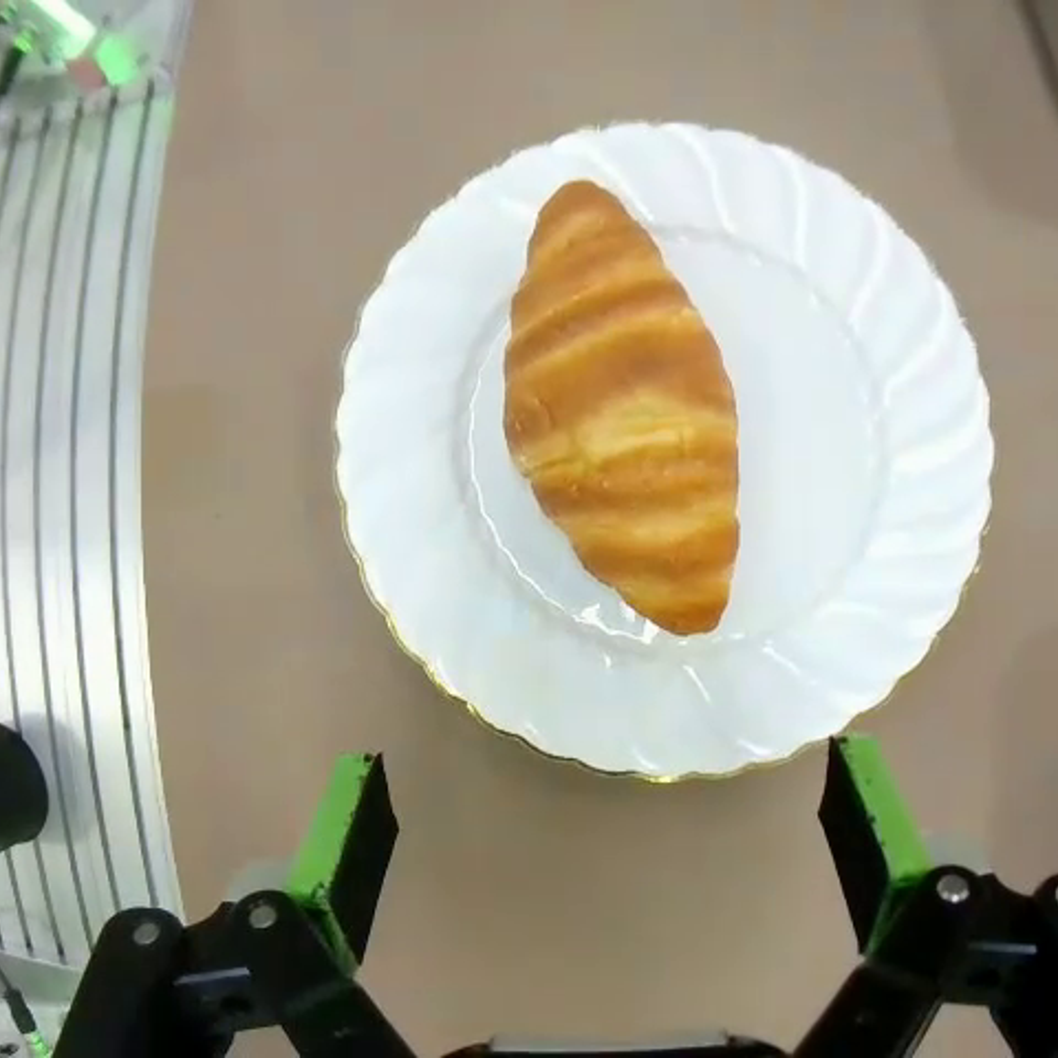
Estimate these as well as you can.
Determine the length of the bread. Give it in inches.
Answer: 4.9 inches
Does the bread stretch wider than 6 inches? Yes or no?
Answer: no
